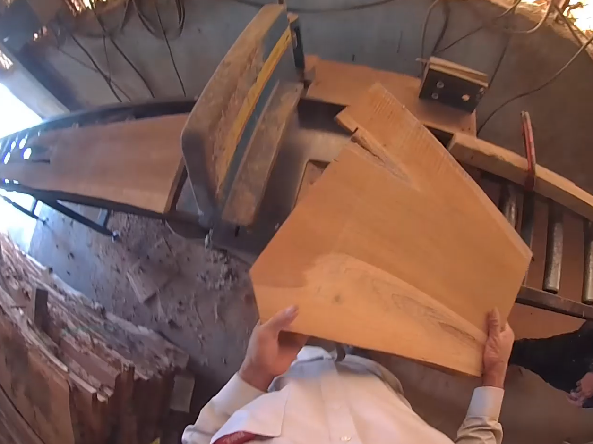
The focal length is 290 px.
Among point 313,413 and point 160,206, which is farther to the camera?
point 160,206

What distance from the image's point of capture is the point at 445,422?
1286mm

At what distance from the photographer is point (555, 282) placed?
1.865 feet

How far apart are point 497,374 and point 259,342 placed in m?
0.444

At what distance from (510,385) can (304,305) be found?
80.57 inches

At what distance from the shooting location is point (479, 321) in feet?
1.472

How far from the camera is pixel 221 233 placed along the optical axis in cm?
70.9

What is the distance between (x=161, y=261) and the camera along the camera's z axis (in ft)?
5.630

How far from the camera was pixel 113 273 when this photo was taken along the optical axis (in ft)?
5.720

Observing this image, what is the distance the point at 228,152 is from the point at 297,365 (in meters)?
0.406

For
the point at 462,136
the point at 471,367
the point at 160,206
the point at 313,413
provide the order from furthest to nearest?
the point at 160,206, the point at 462,136, the point at 471,367, the point at 313,413

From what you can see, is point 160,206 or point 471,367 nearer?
point 471,367

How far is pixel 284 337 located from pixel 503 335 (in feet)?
1.400

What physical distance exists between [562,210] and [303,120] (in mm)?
876

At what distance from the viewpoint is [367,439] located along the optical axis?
0.744 ft

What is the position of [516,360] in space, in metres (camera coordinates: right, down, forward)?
(1.172, 0.714, 1.086)

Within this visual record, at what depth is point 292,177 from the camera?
2.495ft

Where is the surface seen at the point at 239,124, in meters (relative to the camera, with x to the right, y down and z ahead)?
(-0.114, -0.192, 0.537)

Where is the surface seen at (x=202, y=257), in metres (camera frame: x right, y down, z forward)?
(-0.563, 0.200, 1.661)

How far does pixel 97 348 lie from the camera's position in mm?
902

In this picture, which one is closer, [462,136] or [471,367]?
[471,367]

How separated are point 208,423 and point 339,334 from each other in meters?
0.253

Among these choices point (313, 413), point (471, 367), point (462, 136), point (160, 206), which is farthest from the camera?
point (160, 206)
